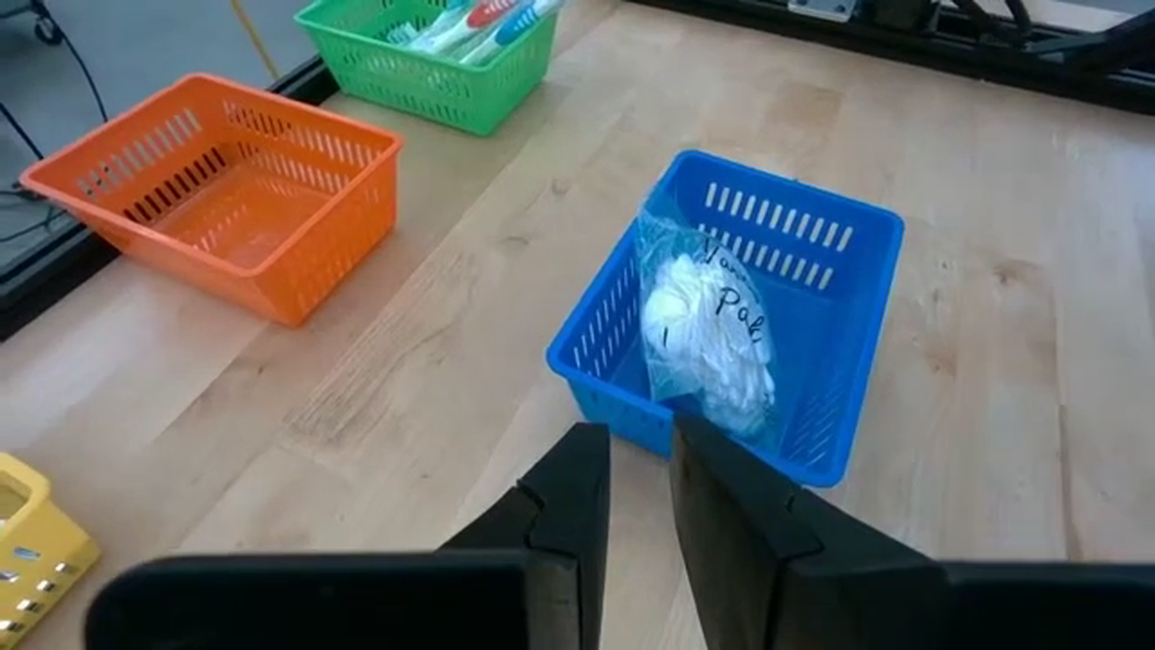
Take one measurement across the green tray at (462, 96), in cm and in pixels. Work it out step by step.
Physical size ≈ 15.1 cm
Edge pixels: (320, 52), (542, 76)
Size in pixels = √((542 − 320)² + (76 − 52)²) = 223 px
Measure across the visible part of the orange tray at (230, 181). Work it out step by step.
Physical size ≈ 15.2 cm
Edge pixels: (103, 126), (375, 244)
Size in pixels = √((375 − 103)² + (244 − 126)²) = 296 px
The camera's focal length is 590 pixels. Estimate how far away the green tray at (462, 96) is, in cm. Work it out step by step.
Distance from the camera = focal length × physical size / size in pixels = 590 × 15.1 / 223 = 40.0 cm
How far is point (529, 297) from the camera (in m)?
0.313
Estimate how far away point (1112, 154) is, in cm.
39.5
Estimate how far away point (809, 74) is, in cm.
45.1
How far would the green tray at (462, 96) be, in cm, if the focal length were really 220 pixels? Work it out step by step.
Distance from the camera = focal length × physical size / size in pixels = 220 × 15.1 / 223 = 14.9 cm
